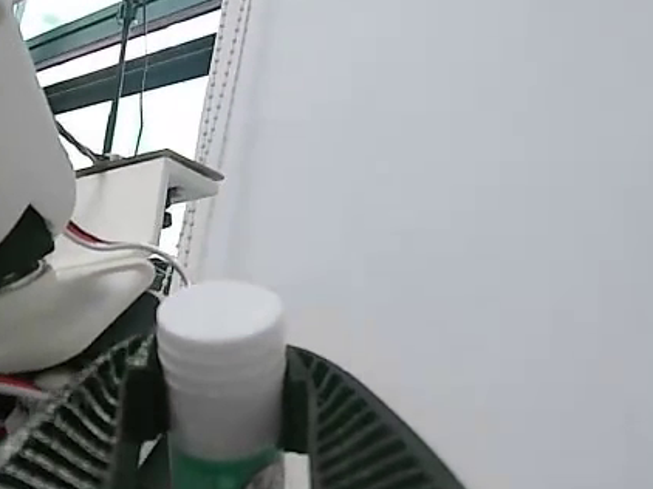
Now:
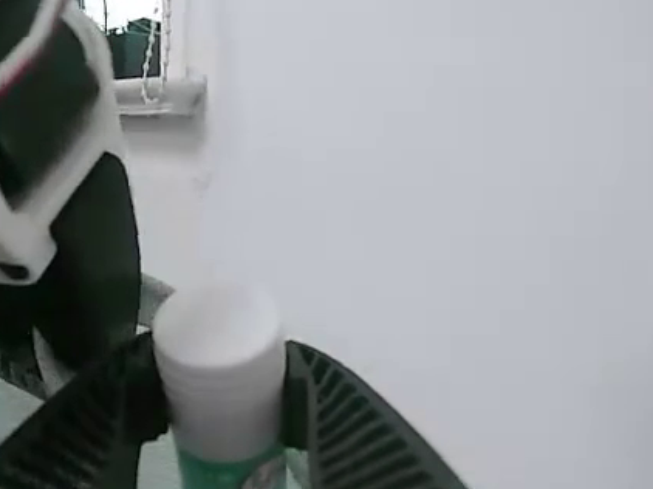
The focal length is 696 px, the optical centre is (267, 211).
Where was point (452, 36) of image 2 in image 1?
[436, 323]
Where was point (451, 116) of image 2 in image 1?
[432, 395]
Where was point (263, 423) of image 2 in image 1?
on the gripper
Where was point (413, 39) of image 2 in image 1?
[402, 320]
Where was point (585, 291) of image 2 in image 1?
out of view
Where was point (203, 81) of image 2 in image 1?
hidden
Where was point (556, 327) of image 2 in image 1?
out of view
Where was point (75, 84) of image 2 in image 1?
hidden
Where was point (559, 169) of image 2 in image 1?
[530, 461]
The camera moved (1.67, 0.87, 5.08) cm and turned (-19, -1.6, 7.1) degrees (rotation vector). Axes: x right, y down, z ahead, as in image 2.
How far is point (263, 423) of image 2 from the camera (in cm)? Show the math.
Match in image 1: it moves with the camera, so can't triangulate
Depth ≈ 11.7 cm
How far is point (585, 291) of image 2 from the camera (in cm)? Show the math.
Match in image 1: out of view, so can't triangulate
Depth ≈ 40.5 cm
